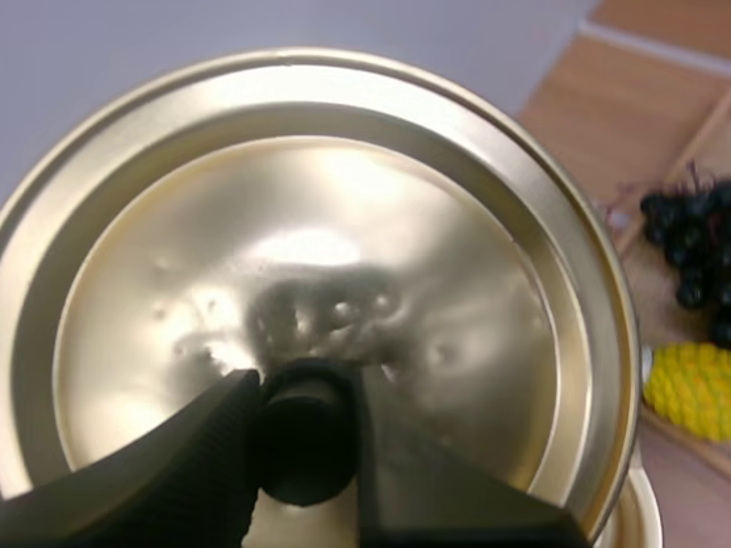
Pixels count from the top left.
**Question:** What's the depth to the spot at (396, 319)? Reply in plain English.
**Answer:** 5.4 inches, roughly.

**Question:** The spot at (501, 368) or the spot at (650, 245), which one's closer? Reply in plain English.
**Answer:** The nearer one is the spot at (501, 368).

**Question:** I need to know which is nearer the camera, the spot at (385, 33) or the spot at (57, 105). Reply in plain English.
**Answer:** The spot at (57, 105) is the nearer one.

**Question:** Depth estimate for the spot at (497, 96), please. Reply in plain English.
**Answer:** Maybe 17.7 inches.

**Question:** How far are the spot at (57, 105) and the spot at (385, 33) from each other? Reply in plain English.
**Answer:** Straight line: 7.5 inches.

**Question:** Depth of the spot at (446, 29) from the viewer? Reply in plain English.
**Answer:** I'd say 13.8 inches.

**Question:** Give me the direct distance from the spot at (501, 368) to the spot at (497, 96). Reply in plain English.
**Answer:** Around 14.6 inches.

